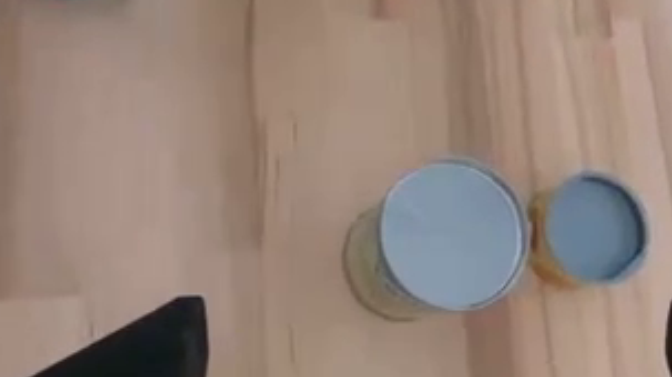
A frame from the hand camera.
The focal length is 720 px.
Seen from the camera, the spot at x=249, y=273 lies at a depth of 0.391 meters.
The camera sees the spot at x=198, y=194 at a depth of 0.397 meters.
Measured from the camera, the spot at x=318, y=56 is 0.428 meters away.
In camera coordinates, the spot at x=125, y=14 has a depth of 0.414 meters.
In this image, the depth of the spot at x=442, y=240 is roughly 0.314 meters.
